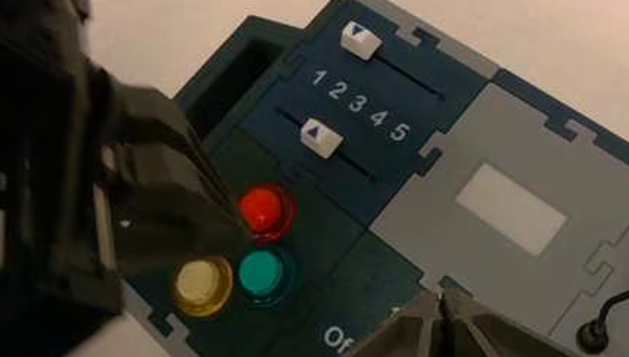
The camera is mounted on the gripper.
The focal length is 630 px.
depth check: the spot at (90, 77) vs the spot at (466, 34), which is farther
spot at (466, 34)
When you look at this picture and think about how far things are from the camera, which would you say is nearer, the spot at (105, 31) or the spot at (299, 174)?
spot at (299, 174)
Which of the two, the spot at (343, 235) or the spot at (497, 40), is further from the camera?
spot at (497, 40)
